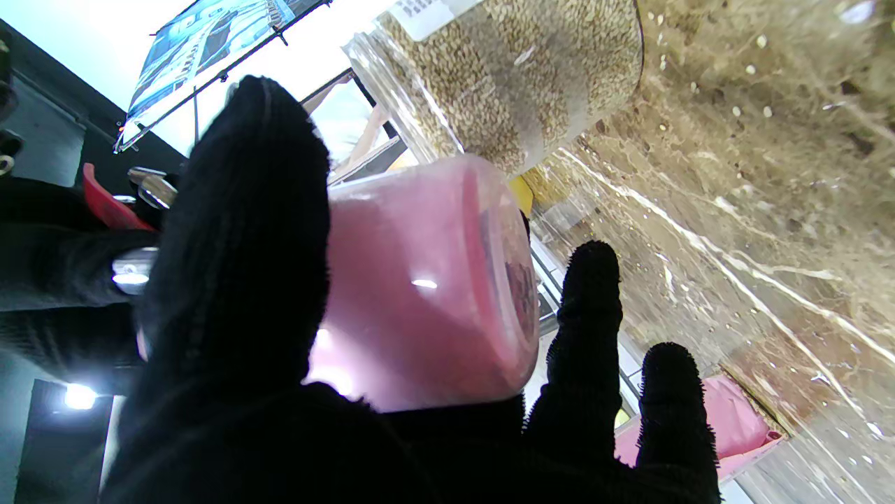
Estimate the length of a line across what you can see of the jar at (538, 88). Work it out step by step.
Physical size ≈ 10.2 cm
Edge pixels: (368, 88), (635, 88)
Size in pixels = 635 - 368 = 267 px
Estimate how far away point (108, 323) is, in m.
0.137
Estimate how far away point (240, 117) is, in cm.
6.3
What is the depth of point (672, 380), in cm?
12.6
